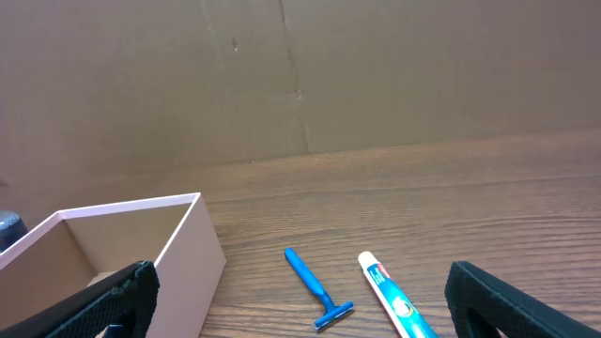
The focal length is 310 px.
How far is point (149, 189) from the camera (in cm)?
62.9
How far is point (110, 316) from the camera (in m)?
0.075
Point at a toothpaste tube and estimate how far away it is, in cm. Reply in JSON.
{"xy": [404, 308], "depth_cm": 26.3}
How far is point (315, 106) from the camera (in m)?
0.596
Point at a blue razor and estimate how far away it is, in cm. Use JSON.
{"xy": [334, 311], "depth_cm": 28.3}
